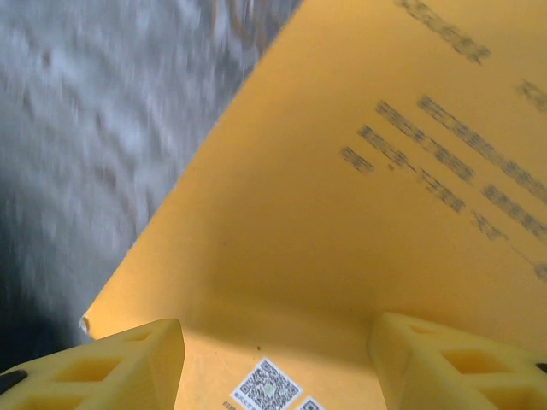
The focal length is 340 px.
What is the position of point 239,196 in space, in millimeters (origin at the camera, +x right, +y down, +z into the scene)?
(-11, -3, 103)

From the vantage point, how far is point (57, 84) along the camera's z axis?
0.402ft

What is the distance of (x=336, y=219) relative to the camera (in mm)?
96

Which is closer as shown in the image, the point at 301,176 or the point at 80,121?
the point at 301,176

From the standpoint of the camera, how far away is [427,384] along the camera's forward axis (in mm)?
64

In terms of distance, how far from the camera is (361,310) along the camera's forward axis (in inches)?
3.86

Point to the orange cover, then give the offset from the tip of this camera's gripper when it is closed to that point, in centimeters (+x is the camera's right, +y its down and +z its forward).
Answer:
[342, 196], offset (1.8, -3.8, 0.1)

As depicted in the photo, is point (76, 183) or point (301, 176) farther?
point (76, 183)

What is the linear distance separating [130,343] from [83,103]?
0.296 ft

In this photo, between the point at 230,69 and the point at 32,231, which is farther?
the point at 32,231

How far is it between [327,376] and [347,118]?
0.078 m

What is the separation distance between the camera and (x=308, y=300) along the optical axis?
0.102 metres

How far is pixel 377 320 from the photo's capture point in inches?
3.62

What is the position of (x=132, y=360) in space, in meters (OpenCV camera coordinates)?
(-0.029, 0.032, 0.068)

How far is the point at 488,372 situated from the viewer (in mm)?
64

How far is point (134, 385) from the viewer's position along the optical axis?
6.4 centimetres

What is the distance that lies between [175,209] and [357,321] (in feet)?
0.221

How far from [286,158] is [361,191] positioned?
0.023 m
